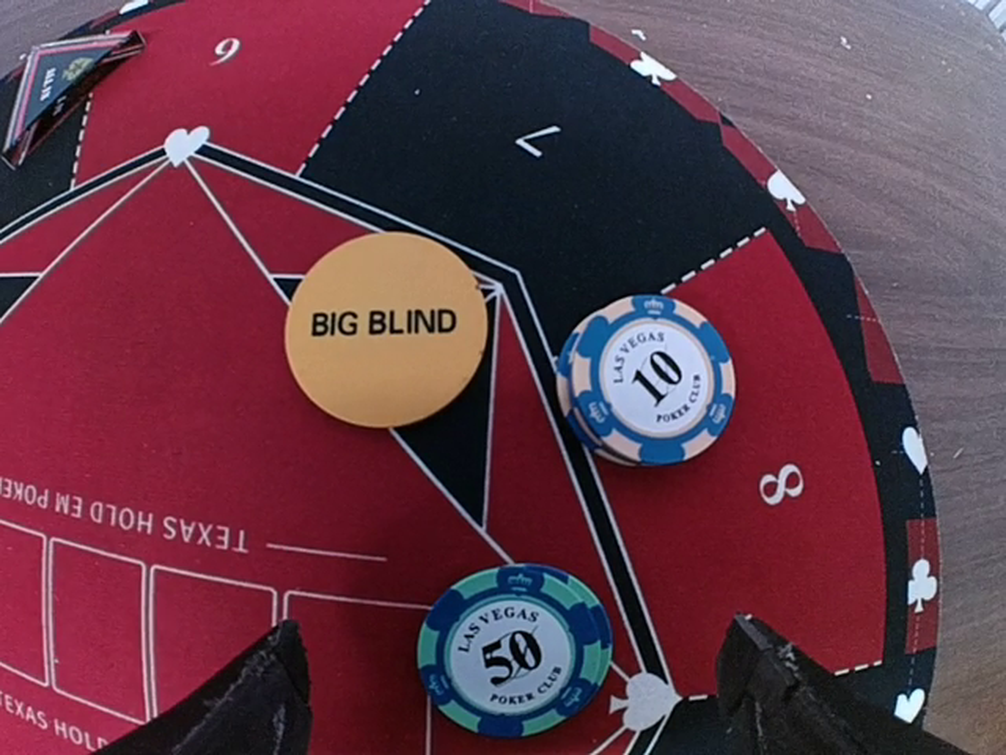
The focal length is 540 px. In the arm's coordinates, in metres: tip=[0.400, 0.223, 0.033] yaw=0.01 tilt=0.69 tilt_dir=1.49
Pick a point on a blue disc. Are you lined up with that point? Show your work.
Blue disc: at (651, 373)
Going straight down, the gripper lands at: (514, 644)
Error right in the picture ≈ 0.033 m
Error up in the picture ≈ 0.059 m
Picture right, in the arm's axes = (cos(yaw), sin(yaw)) = (cos(0.01), sin(0.01)) = (1.000, 0.010)
Picture up, in the arm's axes = (-sin(yaw), cos(yaw)) = (-0.010, 1.000)
Move = error right × picture right + error up × picture up = 0.033 × (1.000, 0.010) + 0.059 × (-0.010, 1.000) = (0.032, 0.059) m
Goal = tip + move = (0.400, 0.223) + (0.032, 0.059) = (0.432, 0.282) m
Distance to move = √(0.032² + 0.059²) = 0.067 m
Lined up (within 0.02 m)? 0.067 ≥ 0.02, so no
